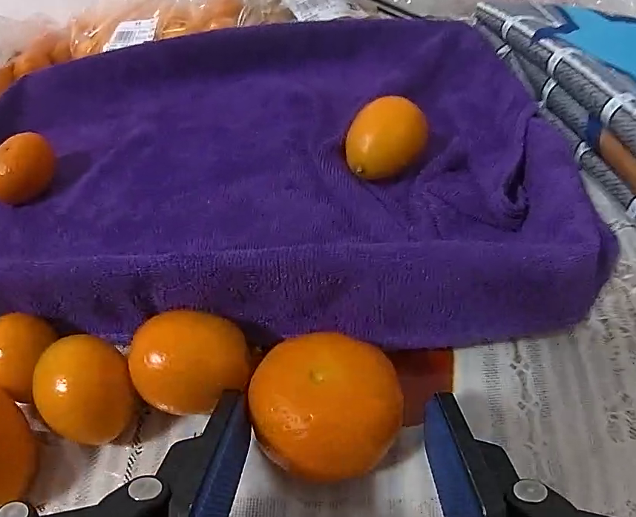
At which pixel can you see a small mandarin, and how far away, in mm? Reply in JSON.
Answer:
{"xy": [21, 168], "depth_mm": 198}

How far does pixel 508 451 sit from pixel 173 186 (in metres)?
0.177

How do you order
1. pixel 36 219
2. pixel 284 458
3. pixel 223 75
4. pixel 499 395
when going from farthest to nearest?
pixel 223 75
pixel 36 219
pixel 499 395
pixel 284 458

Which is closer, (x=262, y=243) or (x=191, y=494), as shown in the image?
(x=191, y=494)

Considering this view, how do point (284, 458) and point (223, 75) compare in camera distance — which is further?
point (223, 75)

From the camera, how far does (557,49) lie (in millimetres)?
188

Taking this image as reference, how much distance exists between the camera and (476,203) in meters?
0.170

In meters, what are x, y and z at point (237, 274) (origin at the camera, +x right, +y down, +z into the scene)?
(-0.022, 0.004, 0.124)

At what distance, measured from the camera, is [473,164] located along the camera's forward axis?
0.187 metres

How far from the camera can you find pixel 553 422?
0.119m

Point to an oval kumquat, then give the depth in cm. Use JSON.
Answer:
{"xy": [387, 136], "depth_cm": 17.9}

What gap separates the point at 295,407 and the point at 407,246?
52 mm

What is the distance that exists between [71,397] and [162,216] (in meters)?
0.097

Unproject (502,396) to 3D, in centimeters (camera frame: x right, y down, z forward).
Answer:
(5.7, 4.2, 12.7)

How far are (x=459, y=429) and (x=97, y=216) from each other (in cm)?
18.1

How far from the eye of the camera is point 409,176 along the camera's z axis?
0.188m

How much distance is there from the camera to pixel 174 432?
0.422 feet

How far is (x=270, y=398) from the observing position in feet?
0.347

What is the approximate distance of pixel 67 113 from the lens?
27.5 centimetres

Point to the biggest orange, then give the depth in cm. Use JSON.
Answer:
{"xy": [324, 405], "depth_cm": 10.1}

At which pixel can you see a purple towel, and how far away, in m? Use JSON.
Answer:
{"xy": [218, 205], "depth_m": 0.193}
